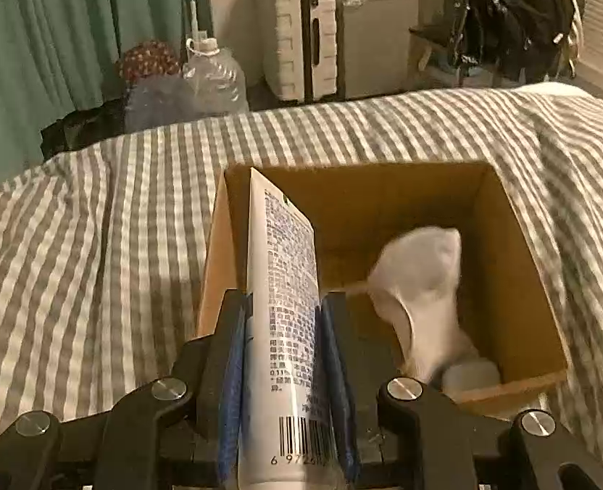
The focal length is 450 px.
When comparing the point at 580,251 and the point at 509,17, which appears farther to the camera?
the point at 509,17

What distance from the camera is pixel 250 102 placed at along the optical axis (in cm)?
203.0

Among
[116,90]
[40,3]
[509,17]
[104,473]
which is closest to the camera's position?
[104,473]

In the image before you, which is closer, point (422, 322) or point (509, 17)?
point (422, 322)

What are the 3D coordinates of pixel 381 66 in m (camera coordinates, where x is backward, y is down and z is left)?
(-1.954, -0.830, -0.384)

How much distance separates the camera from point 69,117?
1986 mm

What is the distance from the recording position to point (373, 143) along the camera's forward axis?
0.500 m

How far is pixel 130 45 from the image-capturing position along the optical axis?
6.557 ft

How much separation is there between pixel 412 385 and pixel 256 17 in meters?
2.246

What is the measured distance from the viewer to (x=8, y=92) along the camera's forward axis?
1.405 metres

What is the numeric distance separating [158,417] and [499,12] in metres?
1.491

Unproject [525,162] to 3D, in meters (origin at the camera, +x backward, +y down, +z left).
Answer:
(-0.467, -0.089, -0.263)

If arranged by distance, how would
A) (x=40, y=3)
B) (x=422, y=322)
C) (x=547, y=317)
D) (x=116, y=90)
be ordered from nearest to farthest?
(x=547, y=317) < (x=422, y=322) < (x=40, y=3) < (x=116, y=90)

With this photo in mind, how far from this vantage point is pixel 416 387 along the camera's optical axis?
0.083m

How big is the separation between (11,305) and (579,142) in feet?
1.995

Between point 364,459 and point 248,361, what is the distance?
0.039 m

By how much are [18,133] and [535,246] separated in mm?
1775

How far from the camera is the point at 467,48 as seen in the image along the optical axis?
129.3 centimetres

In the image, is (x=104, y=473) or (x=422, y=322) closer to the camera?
(x=104, y=473)

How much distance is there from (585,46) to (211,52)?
2355 millimetres

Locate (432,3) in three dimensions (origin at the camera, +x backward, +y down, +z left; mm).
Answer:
(-1954, -1200, -682)

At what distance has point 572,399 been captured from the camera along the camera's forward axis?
280 millimetres

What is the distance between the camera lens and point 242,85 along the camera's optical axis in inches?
64.92
